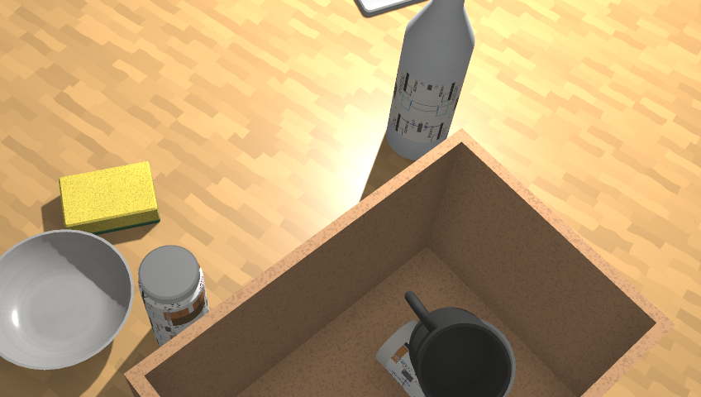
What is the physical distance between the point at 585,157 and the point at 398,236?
32.7 cm

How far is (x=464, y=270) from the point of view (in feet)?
3.16

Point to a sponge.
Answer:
(109,199)

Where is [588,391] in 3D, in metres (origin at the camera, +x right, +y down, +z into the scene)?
(0.193, 0.157, 0.699)

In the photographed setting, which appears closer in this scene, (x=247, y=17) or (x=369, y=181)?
(x=369, y=181)

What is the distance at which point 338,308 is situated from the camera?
92.7cm

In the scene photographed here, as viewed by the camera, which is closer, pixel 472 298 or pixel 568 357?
pixel 568 357

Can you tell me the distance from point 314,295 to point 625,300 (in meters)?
0.29

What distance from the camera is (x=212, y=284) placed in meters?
0.96

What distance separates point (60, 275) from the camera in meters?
0.95

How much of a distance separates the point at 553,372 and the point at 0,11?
0.83m

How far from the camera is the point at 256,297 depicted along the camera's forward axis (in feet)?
2.40

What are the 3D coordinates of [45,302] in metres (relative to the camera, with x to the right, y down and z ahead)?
(-0.330, 0.112, 0.932)

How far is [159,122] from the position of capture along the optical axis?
1065 mm

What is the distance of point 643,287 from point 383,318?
309 millimetres

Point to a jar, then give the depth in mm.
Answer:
(172, 290), 794 mm

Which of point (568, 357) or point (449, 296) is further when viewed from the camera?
point (449, 296)

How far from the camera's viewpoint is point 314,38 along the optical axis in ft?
3.78

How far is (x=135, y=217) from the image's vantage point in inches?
38.18
